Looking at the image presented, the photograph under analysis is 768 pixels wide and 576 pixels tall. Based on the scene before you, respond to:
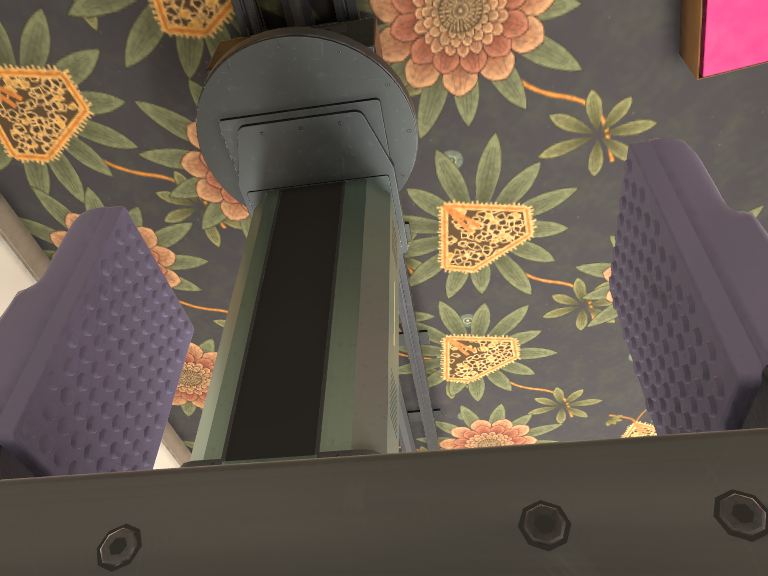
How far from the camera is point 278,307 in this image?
105.9 cm

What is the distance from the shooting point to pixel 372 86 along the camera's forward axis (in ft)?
3.79

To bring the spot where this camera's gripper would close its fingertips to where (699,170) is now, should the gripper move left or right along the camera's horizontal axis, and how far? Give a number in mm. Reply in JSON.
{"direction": "right", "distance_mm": 52}

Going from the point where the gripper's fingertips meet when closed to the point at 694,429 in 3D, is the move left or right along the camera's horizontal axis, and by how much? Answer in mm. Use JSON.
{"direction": "right", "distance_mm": 46}

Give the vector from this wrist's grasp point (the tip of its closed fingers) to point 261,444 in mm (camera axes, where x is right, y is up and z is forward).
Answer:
(-169, -225, 744)

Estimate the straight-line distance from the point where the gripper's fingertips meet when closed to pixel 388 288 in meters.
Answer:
0.98

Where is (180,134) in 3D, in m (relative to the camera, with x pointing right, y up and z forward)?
(-0.487, 0.367, 1.509)

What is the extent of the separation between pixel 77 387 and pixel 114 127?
1566 mm

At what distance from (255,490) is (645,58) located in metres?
1.50

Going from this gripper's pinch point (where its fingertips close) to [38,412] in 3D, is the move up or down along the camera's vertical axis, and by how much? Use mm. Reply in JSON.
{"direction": "down", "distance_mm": 27}

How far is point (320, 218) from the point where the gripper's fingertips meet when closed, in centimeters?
109.3

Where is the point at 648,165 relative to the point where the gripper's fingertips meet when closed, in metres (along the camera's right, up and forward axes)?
(0.045, 0.012, -0.025)

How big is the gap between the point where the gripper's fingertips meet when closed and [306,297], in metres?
0.94

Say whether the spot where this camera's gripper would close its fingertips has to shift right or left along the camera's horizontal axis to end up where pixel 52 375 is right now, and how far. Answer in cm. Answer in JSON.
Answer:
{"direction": "left", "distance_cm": 5.0}

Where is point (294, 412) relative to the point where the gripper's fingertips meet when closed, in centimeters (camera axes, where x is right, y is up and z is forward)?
(-12.7, -18.7, 77.3)

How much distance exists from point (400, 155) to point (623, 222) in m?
1.17

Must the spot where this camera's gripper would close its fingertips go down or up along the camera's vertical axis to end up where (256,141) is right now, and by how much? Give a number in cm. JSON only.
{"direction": "up", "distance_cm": 27.6}

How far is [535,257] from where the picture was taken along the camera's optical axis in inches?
69.87

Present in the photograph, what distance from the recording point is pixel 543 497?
0.203ft

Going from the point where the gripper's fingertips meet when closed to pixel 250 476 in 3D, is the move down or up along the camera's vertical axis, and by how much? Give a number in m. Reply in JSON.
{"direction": "down", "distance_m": 0.029}
